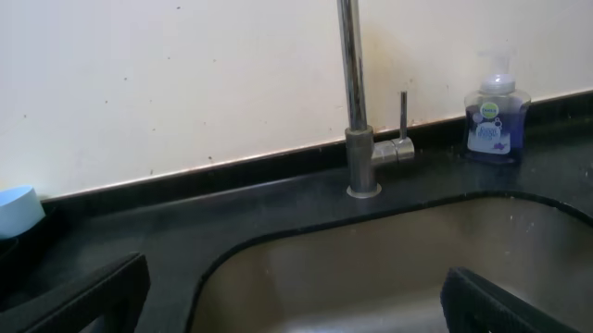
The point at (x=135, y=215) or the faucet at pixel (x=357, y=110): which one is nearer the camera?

faucet at pixel (x=357, y=110)

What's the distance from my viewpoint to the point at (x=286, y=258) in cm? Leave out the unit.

37.4

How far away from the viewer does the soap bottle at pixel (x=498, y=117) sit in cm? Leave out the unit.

41.7

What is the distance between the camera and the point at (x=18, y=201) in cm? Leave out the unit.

42.7

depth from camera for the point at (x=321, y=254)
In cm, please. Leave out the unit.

37.5

